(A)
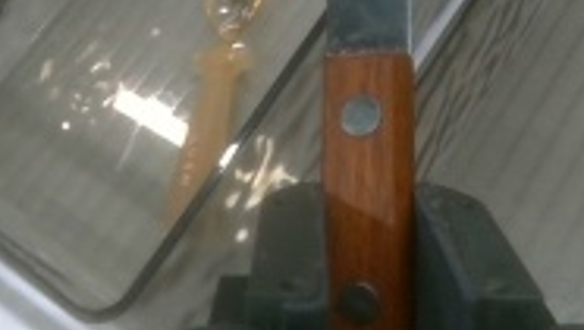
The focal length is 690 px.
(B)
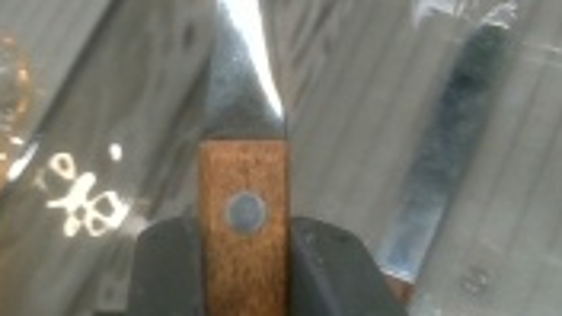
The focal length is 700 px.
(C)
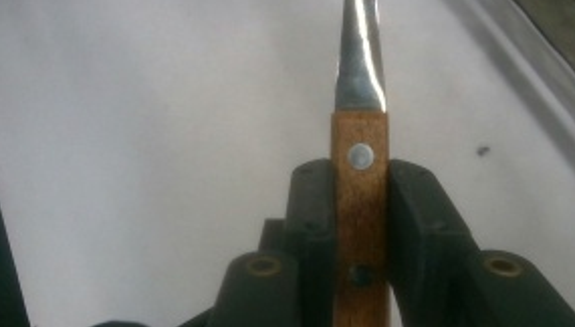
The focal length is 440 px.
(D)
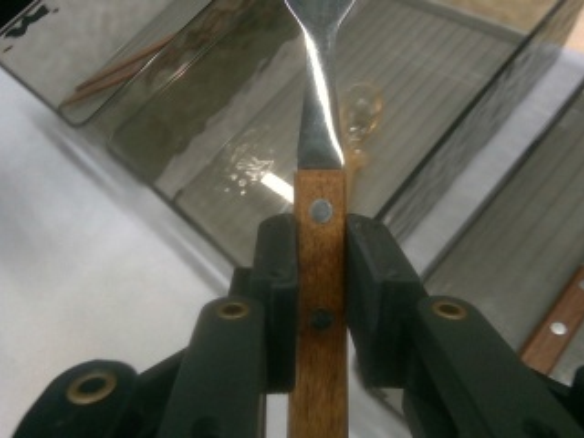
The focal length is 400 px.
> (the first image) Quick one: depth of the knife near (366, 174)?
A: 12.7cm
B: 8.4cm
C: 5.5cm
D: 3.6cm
B
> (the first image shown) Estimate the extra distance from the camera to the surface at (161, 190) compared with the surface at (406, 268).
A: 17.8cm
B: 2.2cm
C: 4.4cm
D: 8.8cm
A
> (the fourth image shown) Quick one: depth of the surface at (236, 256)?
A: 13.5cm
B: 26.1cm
B
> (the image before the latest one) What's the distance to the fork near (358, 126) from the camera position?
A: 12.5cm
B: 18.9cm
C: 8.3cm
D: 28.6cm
C
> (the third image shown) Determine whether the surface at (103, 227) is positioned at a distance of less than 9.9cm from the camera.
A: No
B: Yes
A
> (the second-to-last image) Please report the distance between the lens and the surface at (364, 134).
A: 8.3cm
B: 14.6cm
A
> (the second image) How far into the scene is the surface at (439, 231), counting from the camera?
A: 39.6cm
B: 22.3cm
B
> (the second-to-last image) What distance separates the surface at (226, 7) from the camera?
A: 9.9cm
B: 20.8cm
B
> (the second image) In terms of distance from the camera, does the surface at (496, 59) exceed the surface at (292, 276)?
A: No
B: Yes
B
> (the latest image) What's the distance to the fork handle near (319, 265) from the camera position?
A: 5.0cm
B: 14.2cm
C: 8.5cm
C
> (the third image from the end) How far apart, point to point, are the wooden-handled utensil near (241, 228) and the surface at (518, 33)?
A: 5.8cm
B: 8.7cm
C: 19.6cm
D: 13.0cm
C
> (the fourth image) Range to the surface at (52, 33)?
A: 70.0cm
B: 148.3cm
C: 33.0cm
C
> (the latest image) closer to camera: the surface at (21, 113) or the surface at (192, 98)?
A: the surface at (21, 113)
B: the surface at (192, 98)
B
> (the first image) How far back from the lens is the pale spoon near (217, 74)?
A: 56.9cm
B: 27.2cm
B
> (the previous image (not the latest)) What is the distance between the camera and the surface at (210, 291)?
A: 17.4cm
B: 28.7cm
A
